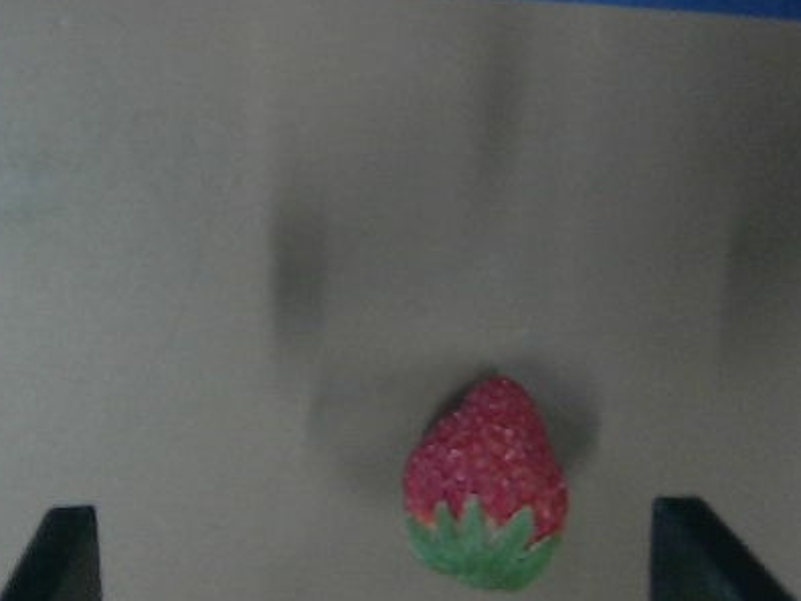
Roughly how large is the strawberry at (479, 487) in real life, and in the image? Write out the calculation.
Real size ≈ 3.5 cm
Endpoints: (451, 412), (517, 588)
Size in pixels = sqrt((517 - 451)^2 + (588 - 412)^2) = 188 px
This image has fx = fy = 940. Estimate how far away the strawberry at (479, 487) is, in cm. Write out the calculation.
Depth = focal length * real size / size in pixels = 940 * 3.5 / 188 = 17.5 cm
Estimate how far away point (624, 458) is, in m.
0.205
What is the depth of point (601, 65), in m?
0.182
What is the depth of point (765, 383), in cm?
20.1
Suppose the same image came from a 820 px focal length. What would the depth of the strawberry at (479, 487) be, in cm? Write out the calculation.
Depth = focal length * real size / size in pixels = 820 * 3.5 / 188 = 15.3 cm
